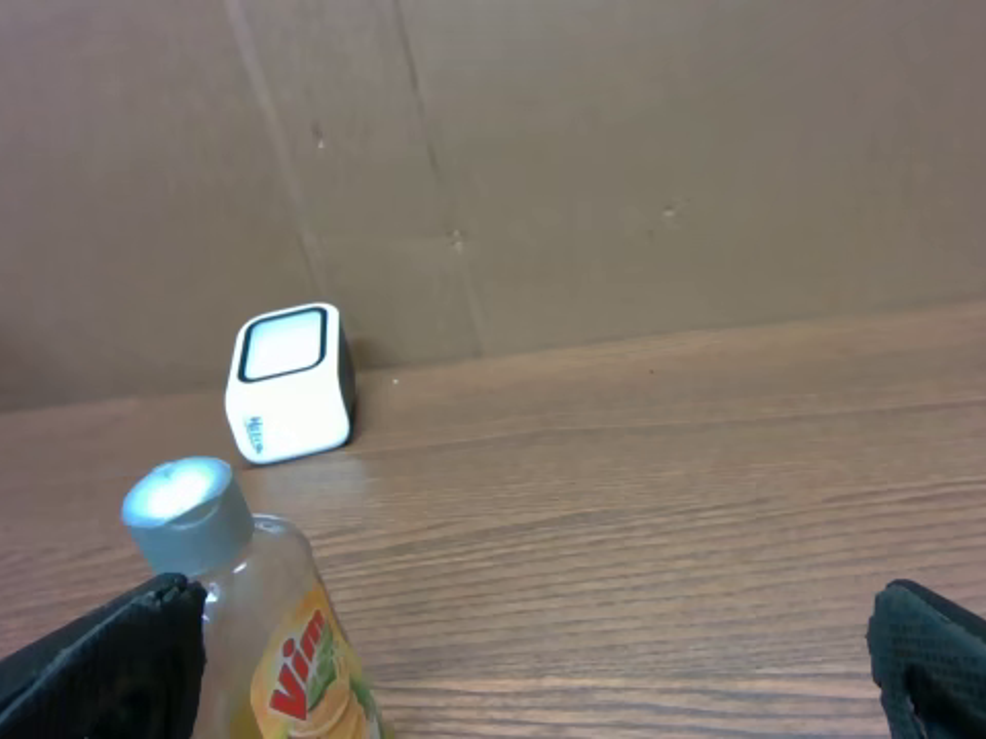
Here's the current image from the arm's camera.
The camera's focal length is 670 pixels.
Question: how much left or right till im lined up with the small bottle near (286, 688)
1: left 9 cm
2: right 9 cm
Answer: 1

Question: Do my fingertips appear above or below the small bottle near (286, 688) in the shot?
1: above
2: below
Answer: 1

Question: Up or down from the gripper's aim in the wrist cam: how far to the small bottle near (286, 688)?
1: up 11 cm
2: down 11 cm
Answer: 2

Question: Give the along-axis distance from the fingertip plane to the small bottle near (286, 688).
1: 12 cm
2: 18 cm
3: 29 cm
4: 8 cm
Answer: 4

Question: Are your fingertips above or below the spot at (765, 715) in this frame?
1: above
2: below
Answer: 1

